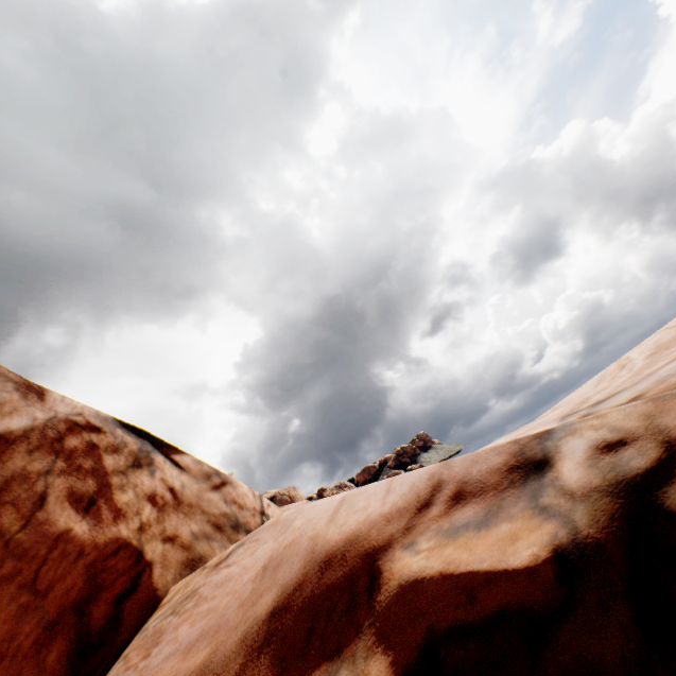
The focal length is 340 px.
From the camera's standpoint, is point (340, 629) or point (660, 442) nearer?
point (660, 442)

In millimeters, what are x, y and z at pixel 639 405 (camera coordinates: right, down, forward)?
(2469, 559, 2775)

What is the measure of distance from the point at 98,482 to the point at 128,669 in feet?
9.13

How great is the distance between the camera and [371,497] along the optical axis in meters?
4.17

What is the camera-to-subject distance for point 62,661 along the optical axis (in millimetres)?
4273

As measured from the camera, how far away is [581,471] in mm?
2529

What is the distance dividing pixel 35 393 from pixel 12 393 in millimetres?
322

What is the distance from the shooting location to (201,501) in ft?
23.8

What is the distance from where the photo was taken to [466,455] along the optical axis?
3699 millimetres

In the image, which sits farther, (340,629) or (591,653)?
(340,629)

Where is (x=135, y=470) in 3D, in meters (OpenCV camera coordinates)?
(-3.92, 2.57, 6.57)

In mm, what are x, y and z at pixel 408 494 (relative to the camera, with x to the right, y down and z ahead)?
(770, 1718, 3725)

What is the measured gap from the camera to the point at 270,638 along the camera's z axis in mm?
3094

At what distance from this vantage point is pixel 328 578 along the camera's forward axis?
10.7 feet

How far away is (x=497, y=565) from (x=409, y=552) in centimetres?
83

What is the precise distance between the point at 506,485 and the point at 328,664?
6.26 ft

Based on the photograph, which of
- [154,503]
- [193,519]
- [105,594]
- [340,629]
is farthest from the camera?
[193,519]

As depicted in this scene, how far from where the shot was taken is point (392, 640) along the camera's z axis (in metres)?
2.24

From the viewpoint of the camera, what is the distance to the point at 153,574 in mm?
5366

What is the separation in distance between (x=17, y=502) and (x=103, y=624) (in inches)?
81.6

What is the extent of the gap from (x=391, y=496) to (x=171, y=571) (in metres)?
4.28

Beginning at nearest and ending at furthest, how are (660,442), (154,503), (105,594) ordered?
(660,442), (105,594), (154,503)

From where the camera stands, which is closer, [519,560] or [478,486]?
[519,560]
